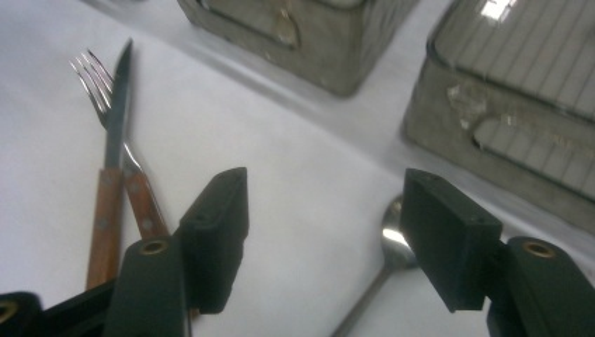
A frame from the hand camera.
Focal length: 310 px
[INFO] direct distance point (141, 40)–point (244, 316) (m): 0.22
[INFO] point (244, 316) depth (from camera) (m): 0.17
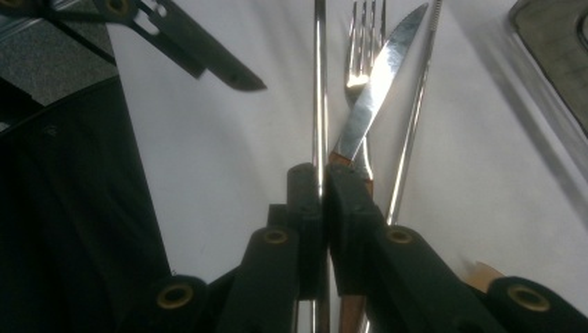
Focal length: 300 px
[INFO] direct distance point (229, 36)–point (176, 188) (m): 0.11
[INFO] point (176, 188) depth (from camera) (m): 0.19
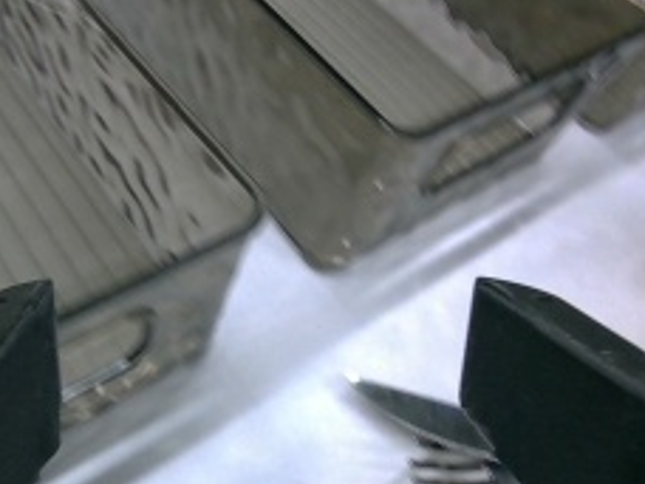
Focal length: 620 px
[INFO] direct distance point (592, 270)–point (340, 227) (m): 0.13
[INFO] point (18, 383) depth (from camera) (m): 0.08
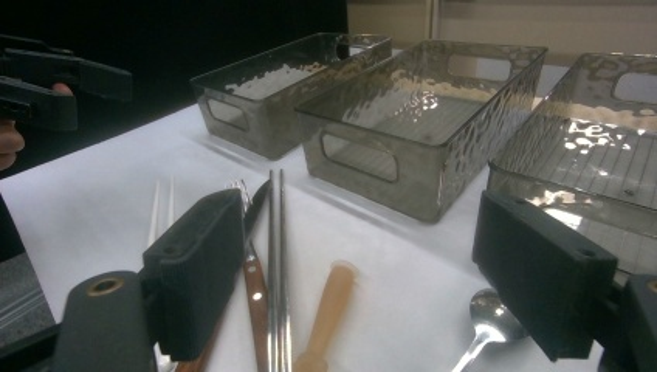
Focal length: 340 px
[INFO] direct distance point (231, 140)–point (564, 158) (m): 0.38
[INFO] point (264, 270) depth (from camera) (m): 0.27
